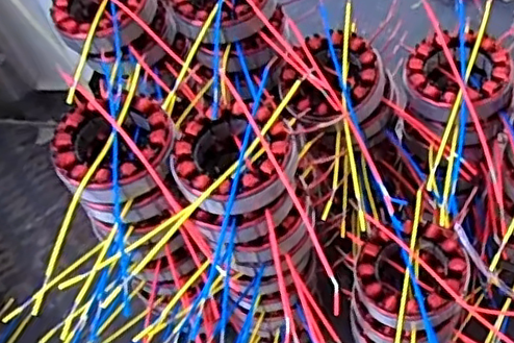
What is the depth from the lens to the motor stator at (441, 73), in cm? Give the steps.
Opposite edges: (403, 77), (513, 77)
Real size across the view ≈ 9.2 cm
Apparent size = 513 − 403 = 110 px
Focal length ≈ 630 px
Depth = focal length × real size / apparent size = 630 × 9.2 / 110 = 52.7 cm
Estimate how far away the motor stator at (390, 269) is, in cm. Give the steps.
Opposite edges: (354, 275), (470, 275)
Real size across the view ≈ 9.1 cm
Apparent size = 470 − 354 = 116 px
Depth = focal length × real size / apparent size = 630 × 9.1 / 116 = 49.4 cm
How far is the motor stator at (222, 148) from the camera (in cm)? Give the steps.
Opposite edges: (170, 160), (297, 160)
Real size across the view ≈ 9.1 cm
Apparent size = 297 − 170 = 127 px
Depth = focal length × real size / apparent size = 630 × 9.1 / 127 = 45.1 cm
